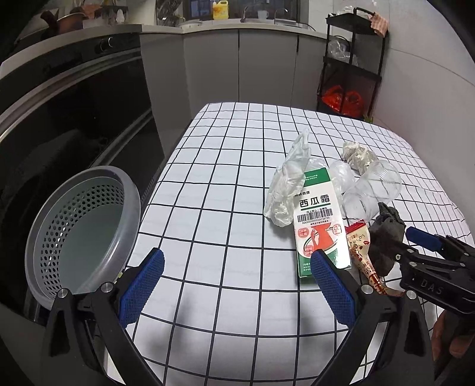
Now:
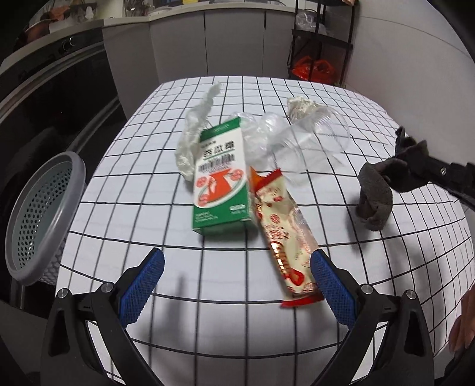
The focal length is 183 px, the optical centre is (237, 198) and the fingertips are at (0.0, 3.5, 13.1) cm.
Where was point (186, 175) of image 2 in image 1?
[282, 222]
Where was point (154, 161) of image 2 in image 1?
[230, 196]
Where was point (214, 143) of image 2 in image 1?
[308, 193]
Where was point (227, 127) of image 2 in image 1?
[318, 179]
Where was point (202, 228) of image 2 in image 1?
[308, 275]
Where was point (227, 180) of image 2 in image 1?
[329, 233]
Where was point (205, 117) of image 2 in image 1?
[304, 168]
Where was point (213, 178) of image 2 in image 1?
[315, 230]
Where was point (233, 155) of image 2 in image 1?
[330, 209]
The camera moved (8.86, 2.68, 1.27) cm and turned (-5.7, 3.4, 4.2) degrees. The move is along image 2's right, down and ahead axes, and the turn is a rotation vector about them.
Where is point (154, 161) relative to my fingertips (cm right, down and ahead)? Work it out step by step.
Match in image 1: (230, 196)
Lens distortion: too large to triangulate
Estimated depth ~ 22.7 cm
Right of the camera ~ -11.4 cm
Down from the camera ~ -5.0 cm
From the fingertips = (right, down, depth) - fingertips = (-11.4, -5.0, 22.7) - (0.0, 3.5, 13.1) = (-11.4, -8.5, 9.6) cm
Between the fingers? no
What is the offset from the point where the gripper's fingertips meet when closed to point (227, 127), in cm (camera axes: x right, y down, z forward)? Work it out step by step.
Match in image 1: (318, 179)
Lens distortion: too large to triangulate
Estimated depth ~ 18.3 cm
Right of the camera ~ -1.1 cm
Down from the camera ~ -7.5 cm
From the fingertips = (right, down, depth) - fingertips = (-1.1, -7.5, 18.3) - (0.0, 3.5, 13.1) = (-1.1, -11.0, 5.2) cm
Between the fingers? no
